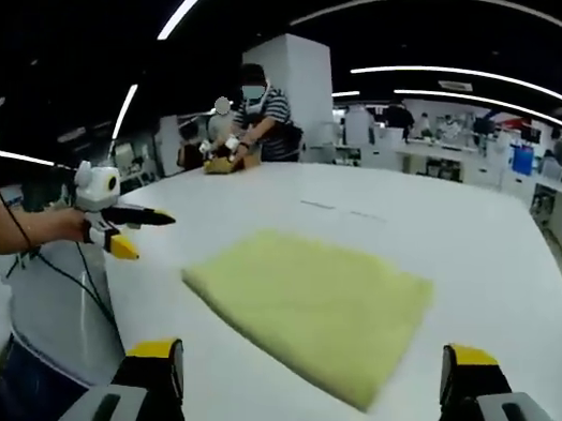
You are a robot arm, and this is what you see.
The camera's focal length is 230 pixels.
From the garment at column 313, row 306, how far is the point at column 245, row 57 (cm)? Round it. 384 cm
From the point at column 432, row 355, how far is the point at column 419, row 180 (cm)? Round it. 86 cm
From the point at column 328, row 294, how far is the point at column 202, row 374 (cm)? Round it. 19 cm
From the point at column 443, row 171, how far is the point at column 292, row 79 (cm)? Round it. 354 cm
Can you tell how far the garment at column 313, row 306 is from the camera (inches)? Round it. 11 in
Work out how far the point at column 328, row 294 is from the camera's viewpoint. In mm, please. 287 mm
